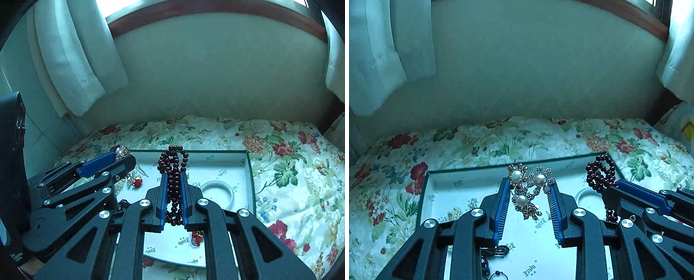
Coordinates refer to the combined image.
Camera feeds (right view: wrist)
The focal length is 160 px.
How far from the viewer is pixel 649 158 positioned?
306 mm

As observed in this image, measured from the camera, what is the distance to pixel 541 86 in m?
0.440

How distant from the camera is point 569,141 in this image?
357 millimetres

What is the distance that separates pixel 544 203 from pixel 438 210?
17.1 centimetres

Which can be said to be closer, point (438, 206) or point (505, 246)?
point (505, 246)

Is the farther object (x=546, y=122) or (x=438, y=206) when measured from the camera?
(x=546, y=122)

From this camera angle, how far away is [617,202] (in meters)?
0.102

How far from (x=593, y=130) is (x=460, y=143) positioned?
1.160 ft

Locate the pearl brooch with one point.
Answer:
[526, 191]

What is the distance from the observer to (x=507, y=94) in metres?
0.436

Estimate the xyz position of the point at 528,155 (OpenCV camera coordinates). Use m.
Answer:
(0.013, 0.031, 0.315)

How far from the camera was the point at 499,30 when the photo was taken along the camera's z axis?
12.56 inches

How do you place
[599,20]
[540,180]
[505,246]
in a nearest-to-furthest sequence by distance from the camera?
[540,180] → [505,246] → [599,20]

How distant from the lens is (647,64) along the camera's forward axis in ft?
1.373

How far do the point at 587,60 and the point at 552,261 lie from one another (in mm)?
496

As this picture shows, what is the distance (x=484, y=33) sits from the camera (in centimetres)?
31.8

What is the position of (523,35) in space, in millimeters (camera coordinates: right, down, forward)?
(1, -263, 339)

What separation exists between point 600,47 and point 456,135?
483mm
